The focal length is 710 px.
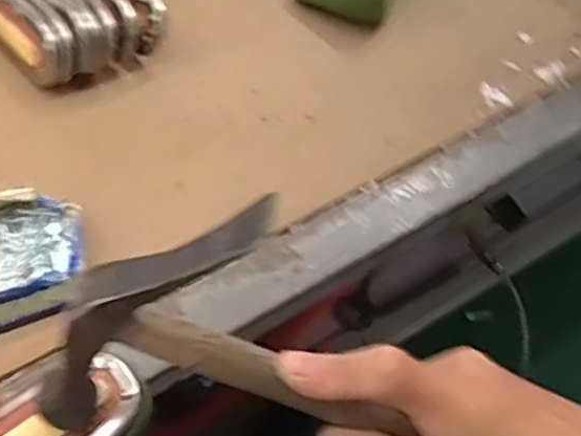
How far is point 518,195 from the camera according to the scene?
1.049m

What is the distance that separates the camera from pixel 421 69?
1.774 feet

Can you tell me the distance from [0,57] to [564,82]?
41.4 centimetres

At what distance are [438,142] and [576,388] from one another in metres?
0.943

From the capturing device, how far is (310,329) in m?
0.857

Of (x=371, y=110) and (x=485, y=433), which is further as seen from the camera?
(x=371, y=110)

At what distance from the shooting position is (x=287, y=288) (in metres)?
0.434

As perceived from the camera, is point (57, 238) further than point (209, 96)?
No

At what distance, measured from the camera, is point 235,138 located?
1.610ft

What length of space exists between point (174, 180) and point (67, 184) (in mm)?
70

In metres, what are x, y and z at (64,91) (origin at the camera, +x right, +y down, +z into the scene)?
(-0.160, -0.089, 0.487)

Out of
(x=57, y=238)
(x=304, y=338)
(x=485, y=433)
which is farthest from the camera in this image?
(x=304, y=338)

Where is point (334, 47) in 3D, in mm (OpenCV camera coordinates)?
(31, -128, 546)

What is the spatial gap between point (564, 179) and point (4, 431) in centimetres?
89.2

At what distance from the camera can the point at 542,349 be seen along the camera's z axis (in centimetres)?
130.2

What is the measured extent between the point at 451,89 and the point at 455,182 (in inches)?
3.11

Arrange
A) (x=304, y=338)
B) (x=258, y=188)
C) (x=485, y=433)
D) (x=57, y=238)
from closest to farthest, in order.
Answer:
(x=485, y=433), (x=57, y=238), (x=258, y=188), (x=304, y=338)

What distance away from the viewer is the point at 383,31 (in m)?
0.561

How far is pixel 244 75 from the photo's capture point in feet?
1.708

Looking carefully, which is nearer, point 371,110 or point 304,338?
point 371,110

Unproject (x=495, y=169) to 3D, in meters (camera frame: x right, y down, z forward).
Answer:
(0.137, -0.033, 0.501)

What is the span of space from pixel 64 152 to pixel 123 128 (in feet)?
0.143

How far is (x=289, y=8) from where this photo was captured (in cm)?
55.6
